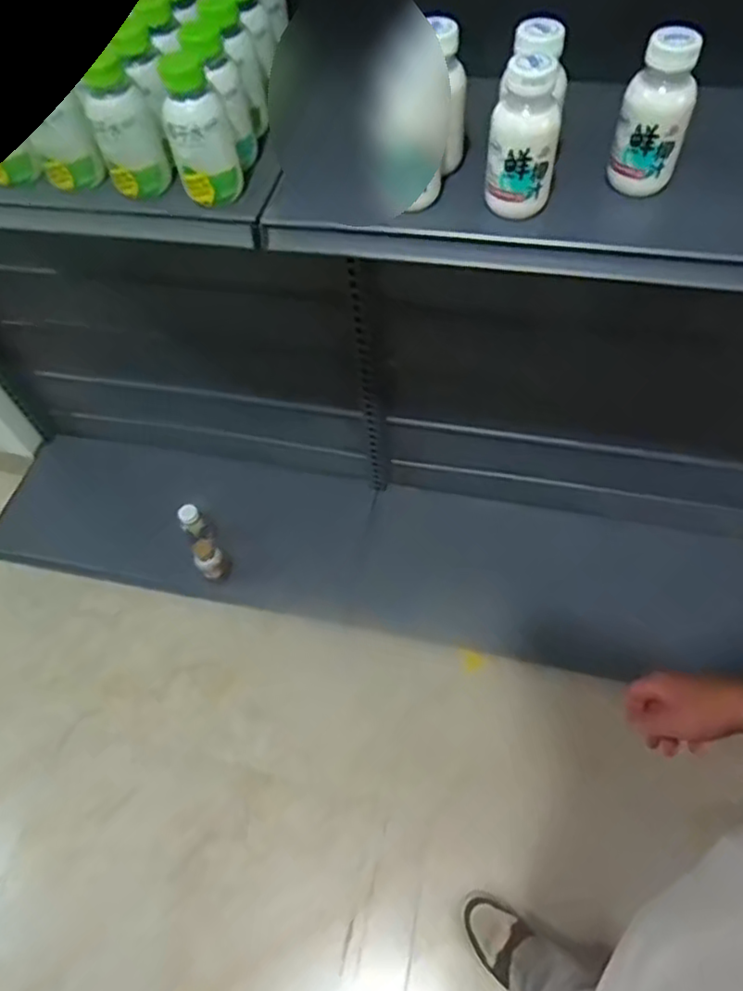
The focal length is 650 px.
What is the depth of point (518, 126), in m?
0.552
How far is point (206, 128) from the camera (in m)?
0.601
